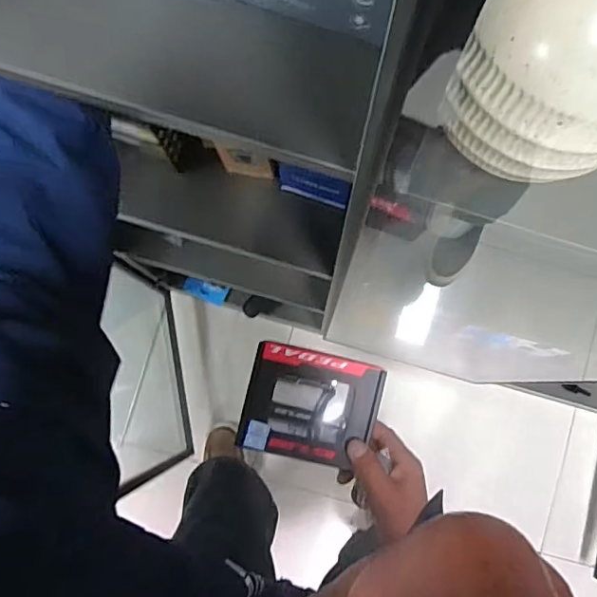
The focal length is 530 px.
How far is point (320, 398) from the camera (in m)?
0.533
